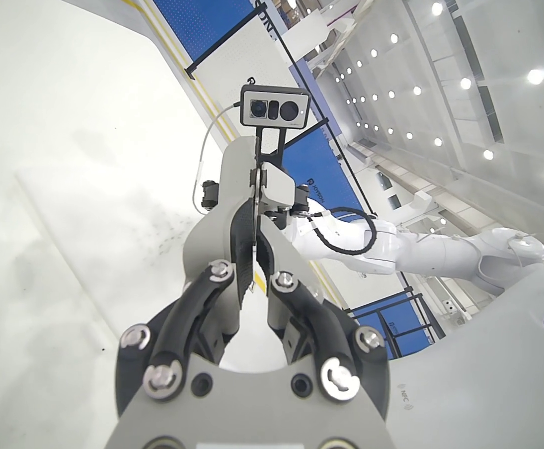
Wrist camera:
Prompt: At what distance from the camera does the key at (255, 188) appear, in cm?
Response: 13.1 centimetres

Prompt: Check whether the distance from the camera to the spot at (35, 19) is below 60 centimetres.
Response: Yes

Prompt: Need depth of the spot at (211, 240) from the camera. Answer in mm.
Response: 95 millimetres

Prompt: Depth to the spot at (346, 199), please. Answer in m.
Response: 3.143 metres

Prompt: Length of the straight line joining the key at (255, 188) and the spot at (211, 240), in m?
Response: 0.047 metres

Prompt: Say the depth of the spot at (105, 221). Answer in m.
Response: 0.257 metres

